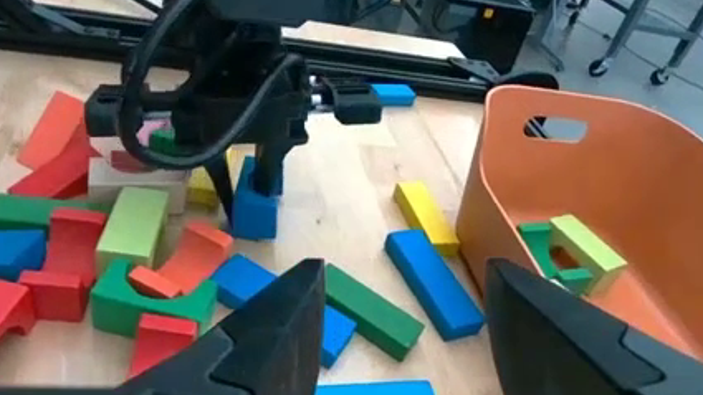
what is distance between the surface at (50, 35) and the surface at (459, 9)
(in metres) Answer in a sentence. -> Taking depth into account, the surface at (50, 35) and the surface at (459, 9) are 1.96 meters apart.
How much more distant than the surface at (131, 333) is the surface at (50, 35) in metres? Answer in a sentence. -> Measured from the camera, the surface at (50, 35) sits behind the surface at (131, 333) by 0.20 meters.
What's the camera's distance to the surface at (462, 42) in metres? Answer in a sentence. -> The camera is separated from the surface at (462, 42) by 2.29 meters.
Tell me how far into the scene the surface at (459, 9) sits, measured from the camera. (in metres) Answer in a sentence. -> The camera is separated from the surface at (459, 9) by 2.20 meters.
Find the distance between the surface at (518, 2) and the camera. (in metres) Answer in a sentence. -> From the lens, the surface at (518, 2) is about 2.29 meters away.
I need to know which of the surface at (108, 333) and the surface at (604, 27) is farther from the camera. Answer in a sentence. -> Of the two, the surface at (108, 333) and the surface at (604, 27), the farther is the surface at (604, 27).
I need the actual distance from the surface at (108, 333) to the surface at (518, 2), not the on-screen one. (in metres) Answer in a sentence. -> The actual distance between the surface at (108, 333) and the surface at (518, 2) is close to 2.36 meters.
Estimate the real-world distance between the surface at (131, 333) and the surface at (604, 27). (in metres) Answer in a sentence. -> In the real scene, the surface at (131, 333) and the surface at (604, 27) are separated by 4.13 meters, point to point.
